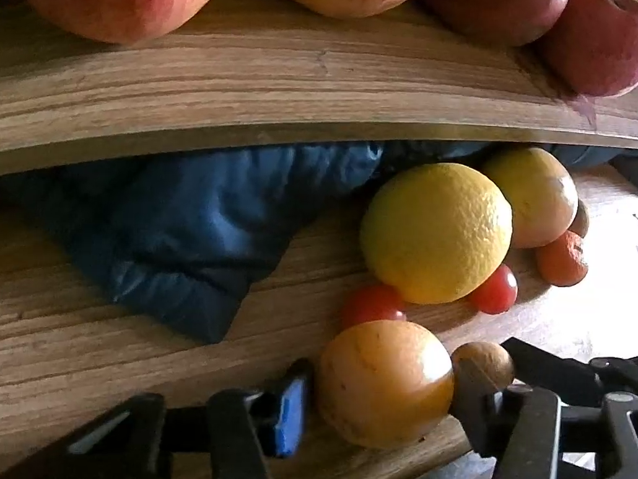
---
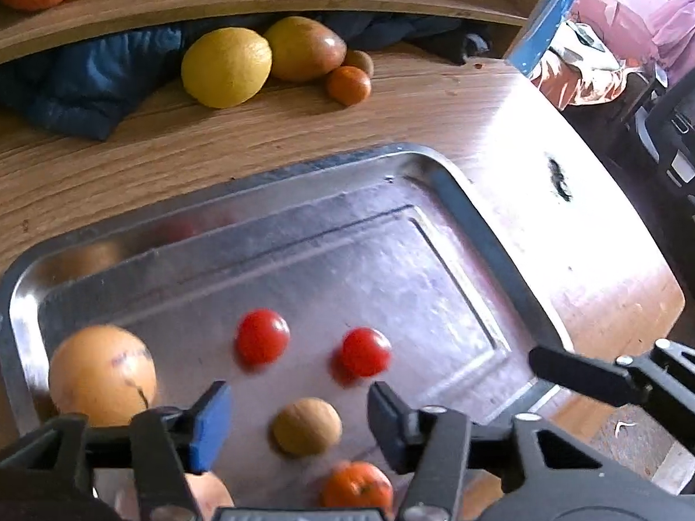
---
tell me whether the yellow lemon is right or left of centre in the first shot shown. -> Right
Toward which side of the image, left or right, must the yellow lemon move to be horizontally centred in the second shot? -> Right
